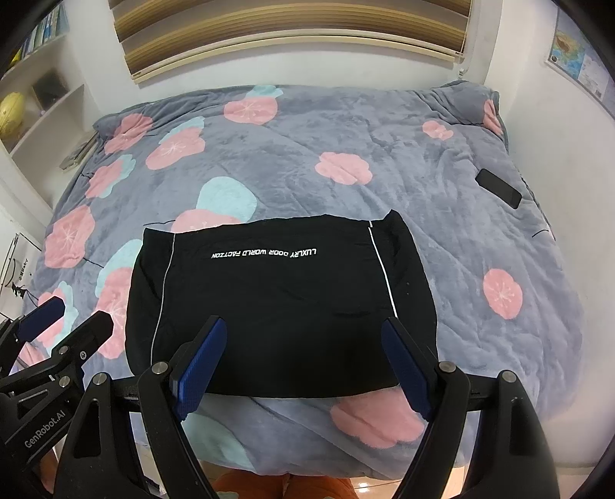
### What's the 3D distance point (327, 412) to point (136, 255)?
Around 52.2 cm

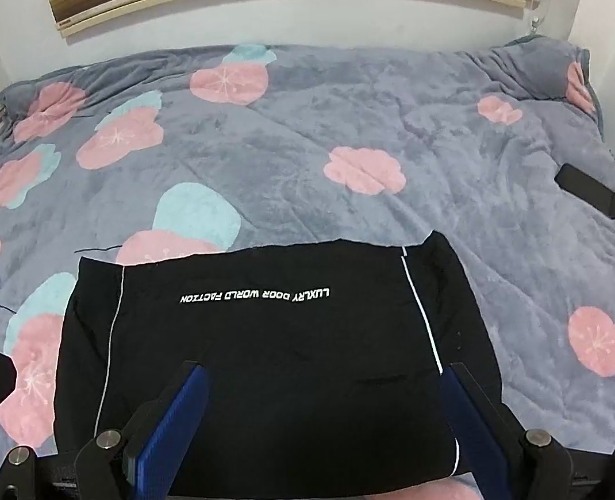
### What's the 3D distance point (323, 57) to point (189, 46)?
Around 39.2 cm

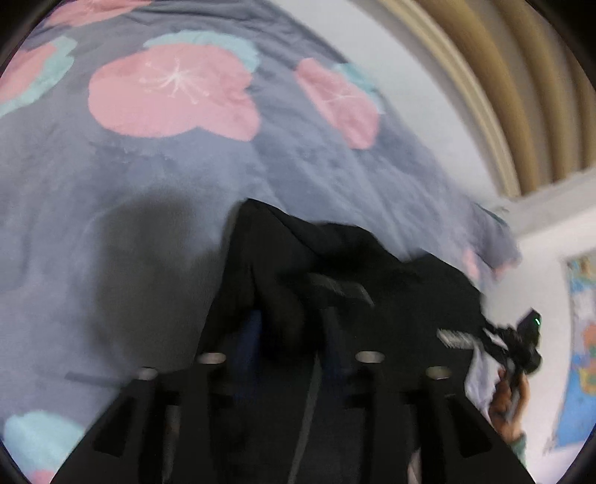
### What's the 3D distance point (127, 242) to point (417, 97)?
Around 68.8 cm

